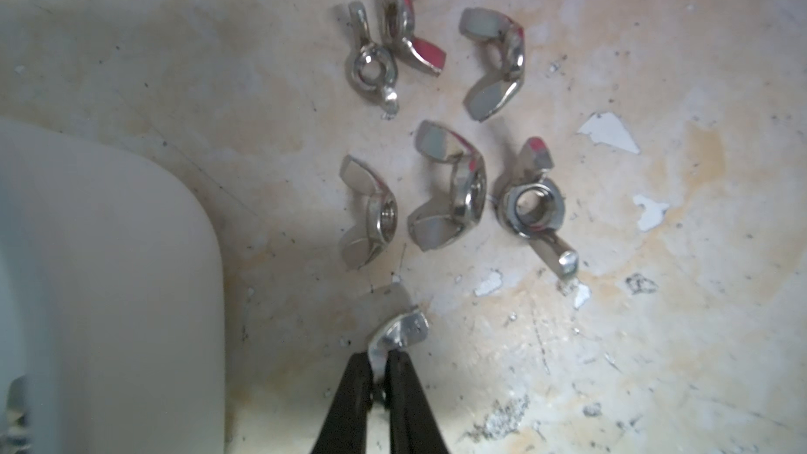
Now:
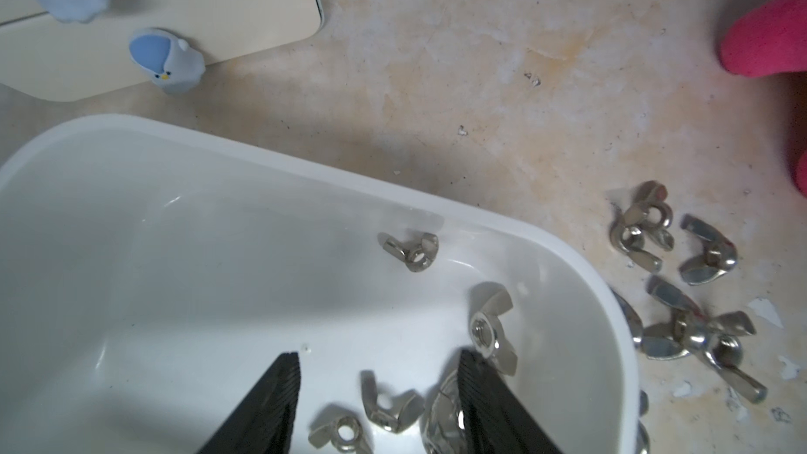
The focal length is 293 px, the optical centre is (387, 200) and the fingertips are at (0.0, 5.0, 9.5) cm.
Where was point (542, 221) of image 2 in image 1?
[243, 85]
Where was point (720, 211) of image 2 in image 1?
out of view
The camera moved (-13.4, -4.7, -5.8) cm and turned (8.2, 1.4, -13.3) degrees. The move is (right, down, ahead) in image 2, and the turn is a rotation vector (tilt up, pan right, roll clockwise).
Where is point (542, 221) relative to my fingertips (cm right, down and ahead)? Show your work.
Same point in image 1: (243, 85)
Lens distortion: small
With the camera's turn undone = (243, 85) rotated by (-8.2, -1.4, 13.3) degrees = (266, 101)
Disparity in x = 266 - 542 = -276 px
Pixels from centre = 266 - 387 = -121 px
Depth = (focal length × move right - pixels from centre × move ahead) / disparity = (293 × (-13.4) - (-121) × (-5.8)) / (-276) = (-3926.2 - 701.8) / (-276) = -4628 / (-276) = 16.8 cm
Right of the camera = (x - centre x) × depth / focal length = (542 - 387) × 16.8 / 293 = 8.9 cm
Down from the camera = (y - centre y) × depth / focal length = (221 - 200) × 16.8 / 293 = 1.2 cm
Offset = (right, down, depth) - fingertips = (8.9, 1.2, 16.8) - (0.0, 5.0, 9.5) = (8.9, -3.8, 7.3) cm
Between the fingers? no
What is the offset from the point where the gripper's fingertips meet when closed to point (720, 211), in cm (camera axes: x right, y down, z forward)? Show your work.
Same point in image 1: out of view, so can't triangulate
Estimated depth ≈ 16.7 cm
Right of the camera = (x - centre x) × depth / focal length = (720 - 387) × 16.7 / 293 = 19.0 cm
Down from the camera = (y - centre y) × depth / focal length = (211 - 200) × 16.7 / 293 = 0.6 cm
Offset = (right, down, depth) - fingertips = (19.0, 0.6, 16.7) - (0.0, 5.0, 9.5) = (19.0, -4.4, 7.2) cm
Between the fingers? no
